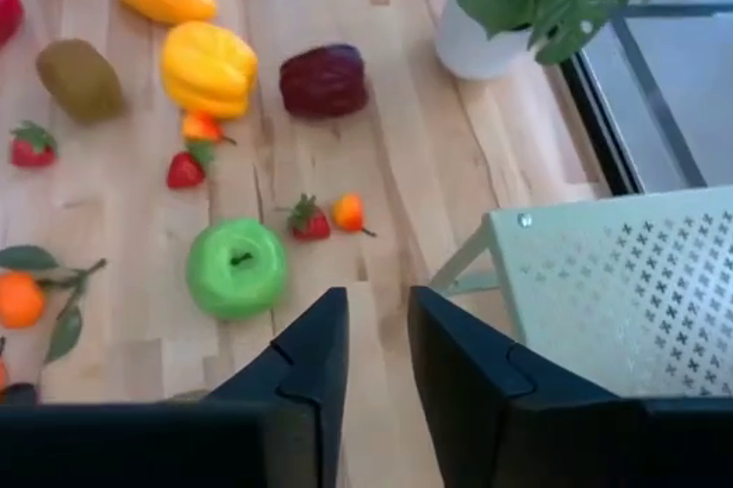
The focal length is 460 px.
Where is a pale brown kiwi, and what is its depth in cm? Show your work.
Location: (77, 76)
Endpoints: (56, 100), (108, 61)
Span in pixels = √((108 − 56)² + (100 − 61)²) = 65 px
Real span ≈ 5.4 cm
Depth = focal length × real span / span in pixels = 460 × 5.4 / 65 = 38.2 cm
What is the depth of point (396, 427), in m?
0.359
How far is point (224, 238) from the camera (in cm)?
33.1
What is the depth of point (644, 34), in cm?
182.7
